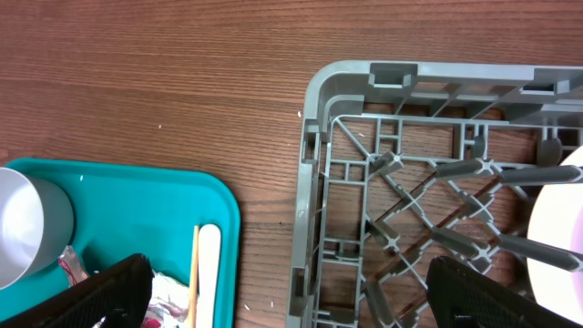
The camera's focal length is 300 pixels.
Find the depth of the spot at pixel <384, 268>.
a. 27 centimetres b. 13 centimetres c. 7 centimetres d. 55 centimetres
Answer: a
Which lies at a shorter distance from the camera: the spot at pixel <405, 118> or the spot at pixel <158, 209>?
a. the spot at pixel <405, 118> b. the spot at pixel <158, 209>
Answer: a
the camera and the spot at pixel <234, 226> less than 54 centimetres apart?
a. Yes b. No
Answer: a
